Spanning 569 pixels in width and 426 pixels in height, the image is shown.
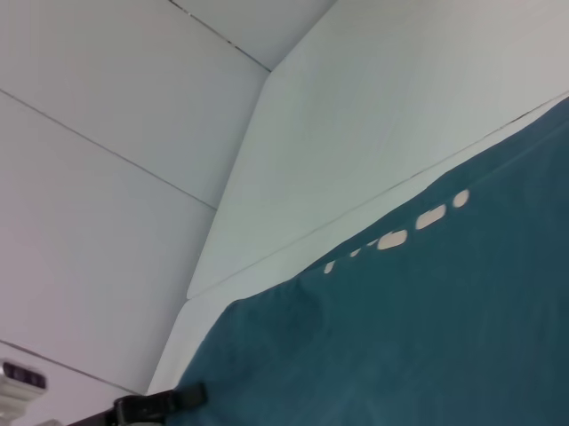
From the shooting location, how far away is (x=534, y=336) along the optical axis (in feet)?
1.01

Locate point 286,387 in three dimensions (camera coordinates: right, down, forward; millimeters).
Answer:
(-4, 166, 517)

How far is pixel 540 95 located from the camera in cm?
42.1

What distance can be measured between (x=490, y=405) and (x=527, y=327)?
0.05 metres

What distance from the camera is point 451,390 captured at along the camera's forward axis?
1.123 feet

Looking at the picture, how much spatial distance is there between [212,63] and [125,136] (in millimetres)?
268

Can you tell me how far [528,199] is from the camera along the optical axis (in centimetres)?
37.3

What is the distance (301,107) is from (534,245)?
25.64 inches

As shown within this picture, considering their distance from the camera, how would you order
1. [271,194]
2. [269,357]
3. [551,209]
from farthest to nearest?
[271,194]
[269,357]
[551,209]

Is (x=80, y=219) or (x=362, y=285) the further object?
(x=80, y=219)

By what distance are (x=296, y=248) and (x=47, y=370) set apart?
0.48 m

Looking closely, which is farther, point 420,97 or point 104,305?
point 104,305

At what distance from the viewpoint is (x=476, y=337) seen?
0.34m

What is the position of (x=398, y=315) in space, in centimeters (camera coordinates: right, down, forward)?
(8.6, 8.0, 42.7)

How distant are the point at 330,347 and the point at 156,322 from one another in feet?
1.86

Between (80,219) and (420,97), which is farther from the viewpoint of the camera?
(80,219)

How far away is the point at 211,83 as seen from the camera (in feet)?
3.81

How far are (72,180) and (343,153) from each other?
1.728 ft

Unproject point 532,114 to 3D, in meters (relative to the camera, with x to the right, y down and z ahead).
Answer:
(0.186, -0.077, 0.417)

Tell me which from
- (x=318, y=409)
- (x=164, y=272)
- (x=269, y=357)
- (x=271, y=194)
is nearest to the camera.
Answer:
(x=318, y=409)

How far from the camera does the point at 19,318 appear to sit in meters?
0.86

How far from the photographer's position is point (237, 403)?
1.780ft

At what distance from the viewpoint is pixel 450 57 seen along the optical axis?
57.5 cm
